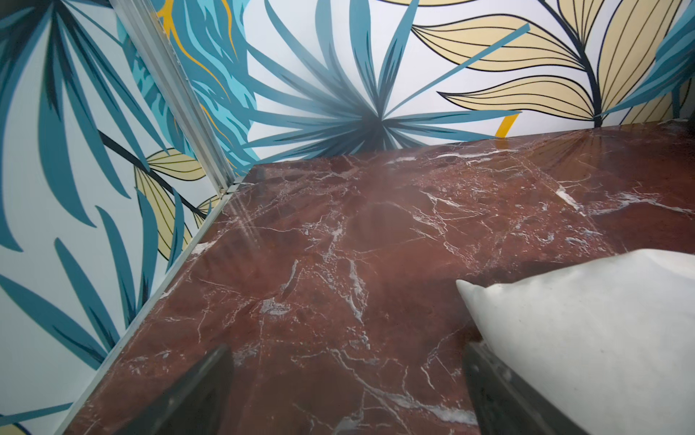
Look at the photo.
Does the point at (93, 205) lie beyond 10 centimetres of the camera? yes
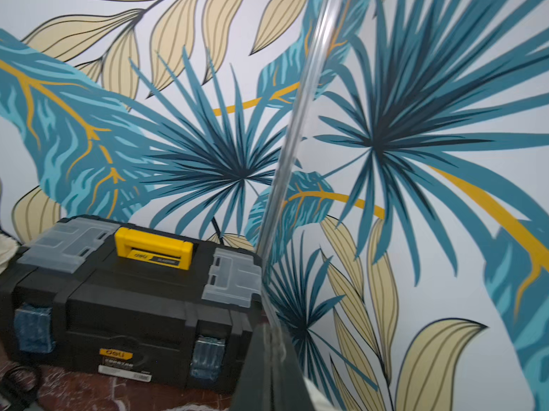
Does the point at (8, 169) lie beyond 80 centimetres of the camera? no
